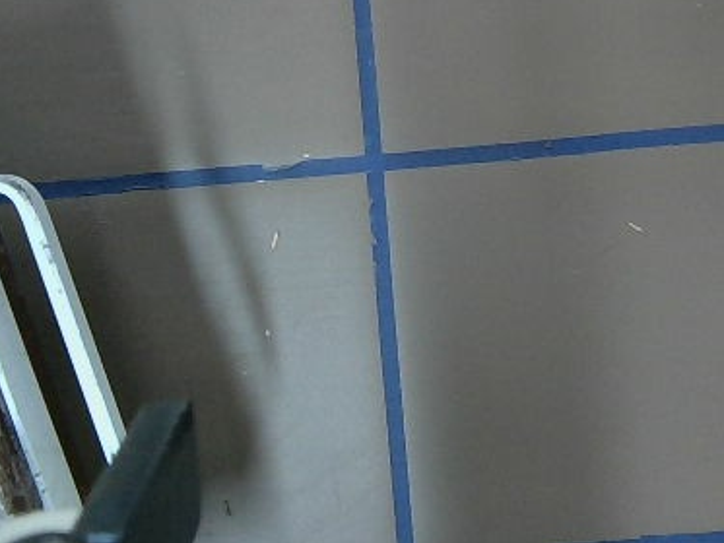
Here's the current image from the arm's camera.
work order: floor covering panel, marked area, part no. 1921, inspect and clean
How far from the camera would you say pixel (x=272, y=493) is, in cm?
around 53.3 cm
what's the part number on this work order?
the part number is 1921.
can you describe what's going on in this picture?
a flat grey-brown surface is marked off with blue strips that cross near the middle, and a few small pale bits are scattered on it. a white curved-cornered frame or rim comes in at the left, with a dark blurry object near the bottom left. soft shadows fall across the left side.
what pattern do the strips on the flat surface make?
a grid of crossing lines
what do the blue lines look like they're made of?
blue tape
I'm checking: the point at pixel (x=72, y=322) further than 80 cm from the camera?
no
